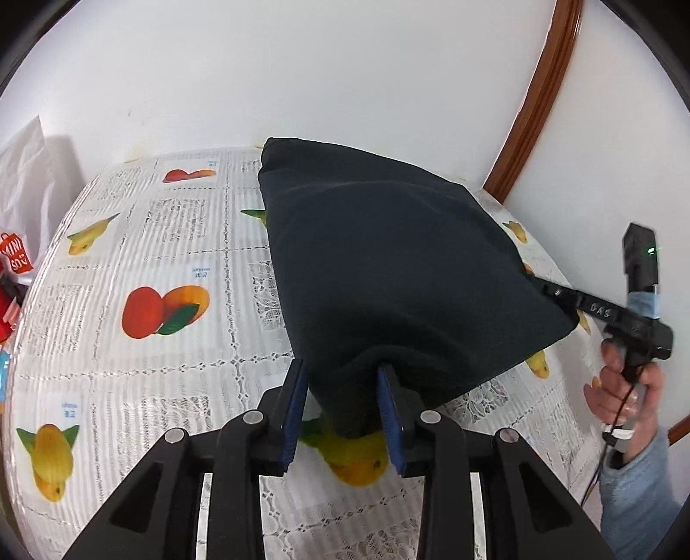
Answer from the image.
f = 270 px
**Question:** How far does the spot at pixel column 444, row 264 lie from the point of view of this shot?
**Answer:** It's roughly 18.3 cm from the lens.

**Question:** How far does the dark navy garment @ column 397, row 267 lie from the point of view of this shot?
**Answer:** It's roughly 17.2 cm from the lens.

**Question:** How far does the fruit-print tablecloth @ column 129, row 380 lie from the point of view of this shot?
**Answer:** It's roughly 13.0 cm from the lens.

